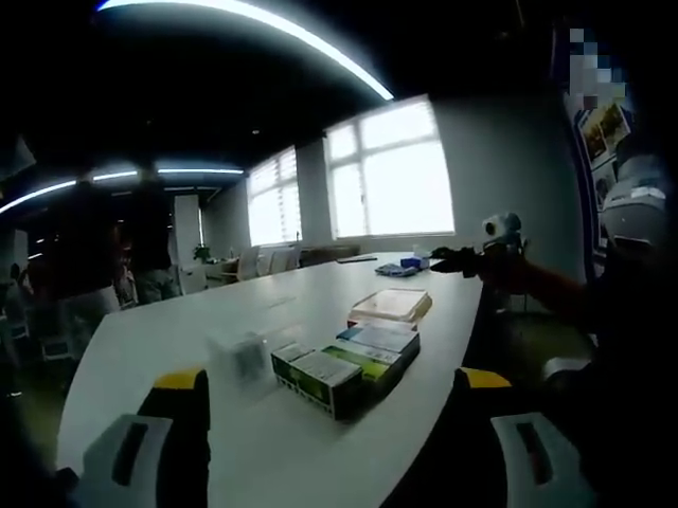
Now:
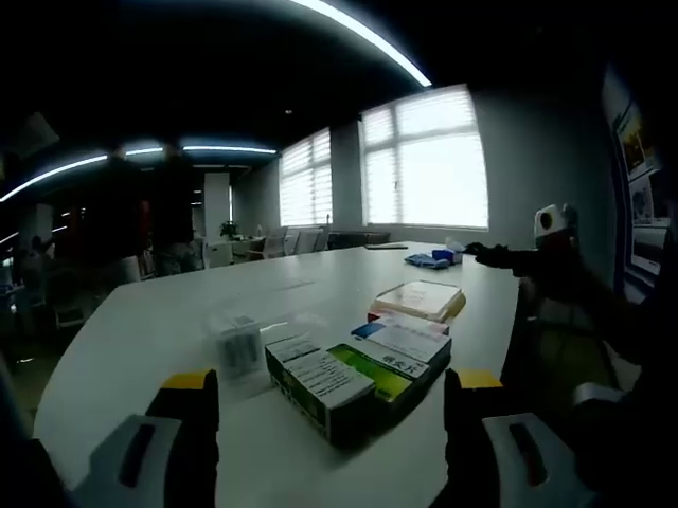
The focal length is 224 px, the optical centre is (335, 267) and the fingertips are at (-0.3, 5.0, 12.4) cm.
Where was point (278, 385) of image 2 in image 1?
[285, 383]
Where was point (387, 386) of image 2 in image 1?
[370, 371]
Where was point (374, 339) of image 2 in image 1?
[355, 339]
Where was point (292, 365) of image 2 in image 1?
[297, 363]
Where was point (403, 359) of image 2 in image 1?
[380, 351]
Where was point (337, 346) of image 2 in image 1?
[327, 347]
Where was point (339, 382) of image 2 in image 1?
[336, 370]
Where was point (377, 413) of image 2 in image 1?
[367, 389]
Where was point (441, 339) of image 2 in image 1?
[410, 334]
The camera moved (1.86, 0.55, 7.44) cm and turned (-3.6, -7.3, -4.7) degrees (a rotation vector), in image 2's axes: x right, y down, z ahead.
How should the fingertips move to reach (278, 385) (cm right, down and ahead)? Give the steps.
Same point in image 1: (285, 383)
Lens distortion: significant, but it mostly cancels in the depth
Without the rotation = (285, 383) rotated by (3.6, 7.3, 4.7) degrees = (307, 360)
Disparity in x = 307 - 278 = 29 px
Pixels from centre = 307 - 335 = -28 px
Depth = (focal length * move right - pixels from centre * move ahead) / disparity = (224 * 1.86 - (-28) * 7.44) / 29 = (416.64 - (-208.32)) / 29 = 624.96 / 29 = 21.6 cm
Right of the camera ~ -6.3 cm
Down from the camera ~ 12.9 cm
Offset = (right, down, depth) - fingertips = (-6.3, 12.9, 21.6) - (-0.3, 5.0, 12.4) = (-6.0, 7.9, 9.2) cm
Between the fingers? no
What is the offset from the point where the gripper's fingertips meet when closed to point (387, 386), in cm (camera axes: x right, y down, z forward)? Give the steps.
Same point in image 1: (370, 371)
Lens distortion: too large to triangulate
Depth by eye ~ 19.4 cm
Right of the camera ~ 5.1 cm
Down from the camera ~ 11.7 cm
Offset = (right, down, depth) - fingertips = (5.1, 11.7, 19.4) - (-0.3, 5.0, 12.4) = (5.4, 6.7, 7.0) cm
Between the fingers? no
